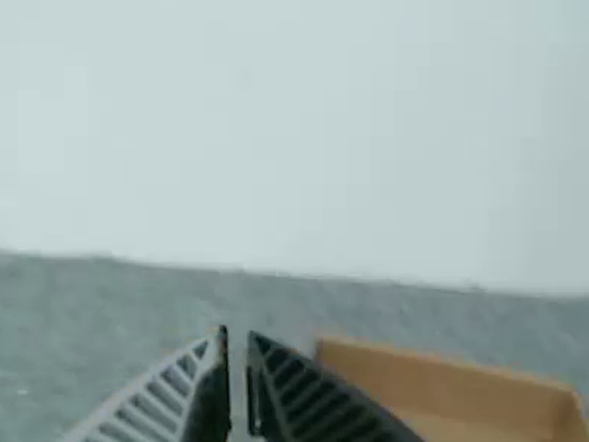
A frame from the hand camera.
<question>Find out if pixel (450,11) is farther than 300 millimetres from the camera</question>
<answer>yes</answer>
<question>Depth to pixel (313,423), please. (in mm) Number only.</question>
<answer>102</answer>
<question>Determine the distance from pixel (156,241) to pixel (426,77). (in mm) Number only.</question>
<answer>259</answer>
